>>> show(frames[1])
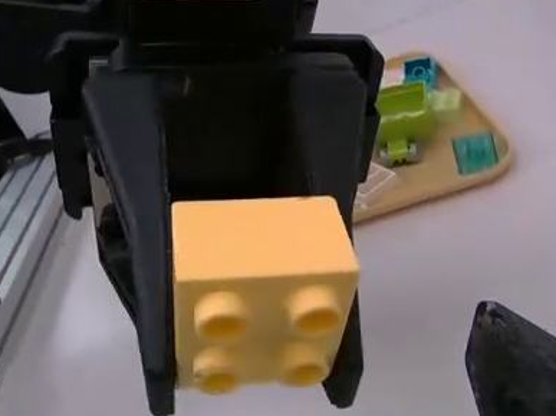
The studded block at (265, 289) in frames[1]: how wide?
3 centimetres
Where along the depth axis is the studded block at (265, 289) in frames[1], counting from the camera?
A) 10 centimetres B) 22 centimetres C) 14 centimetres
A)
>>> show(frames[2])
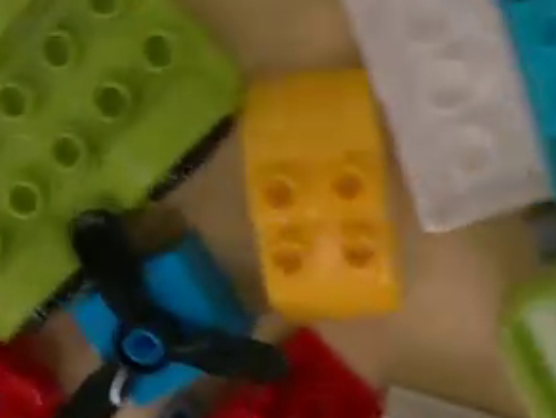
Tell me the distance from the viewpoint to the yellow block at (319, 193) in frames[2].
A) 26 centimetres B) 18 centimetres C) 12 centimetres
B)
